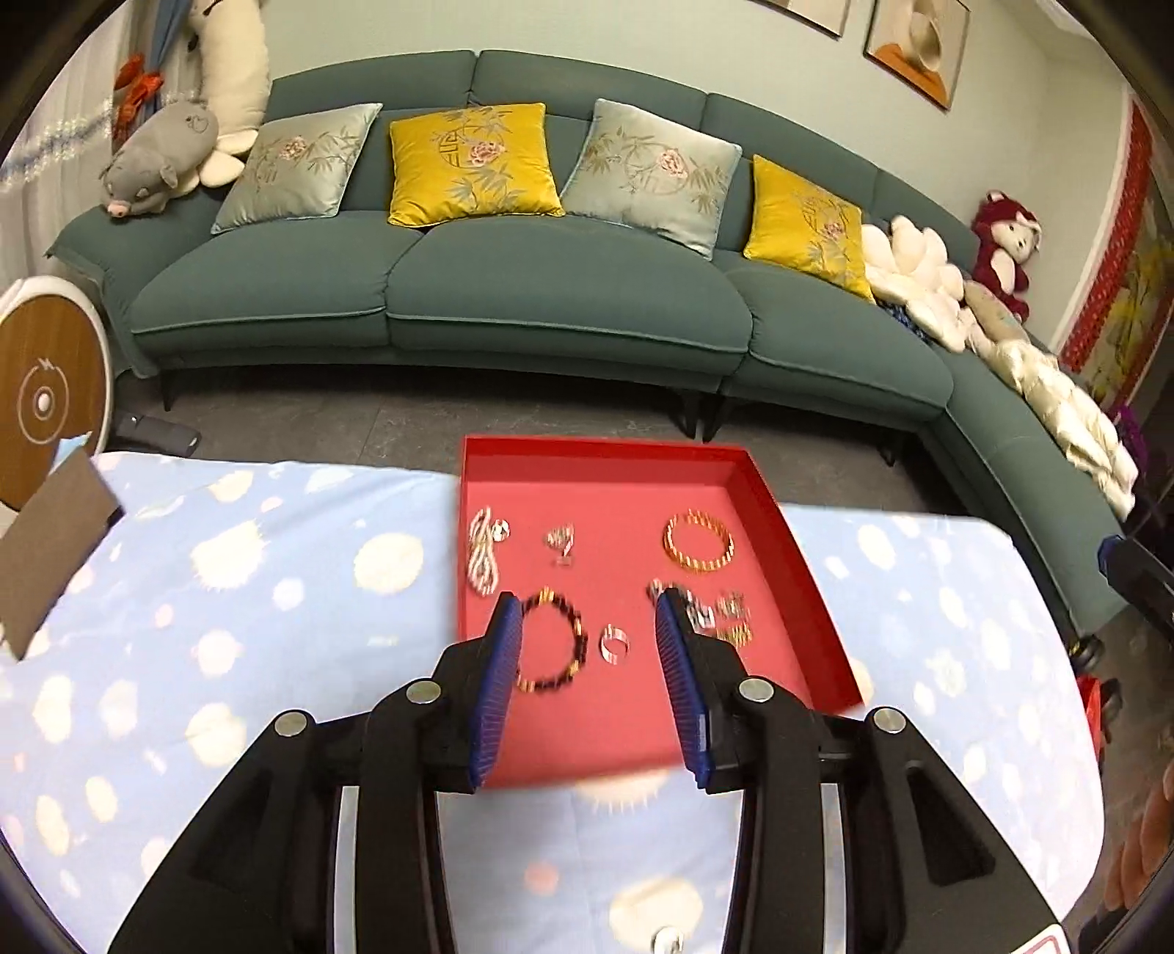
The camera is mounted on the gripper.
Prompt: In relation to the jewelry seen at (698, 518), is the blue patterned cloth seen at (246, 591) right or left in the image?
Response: left

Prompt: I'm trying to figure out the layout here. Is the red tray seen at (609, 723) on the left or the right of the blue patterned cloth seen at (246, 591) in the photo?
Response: right

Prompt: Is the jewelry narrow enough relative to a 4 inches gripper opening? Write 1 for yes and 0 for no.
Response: 1

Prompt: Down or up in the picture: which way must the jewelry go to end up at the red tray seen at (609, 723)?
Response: down

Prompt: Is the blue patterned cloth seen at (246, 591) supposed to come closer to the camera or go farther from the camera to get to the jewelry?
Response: farther

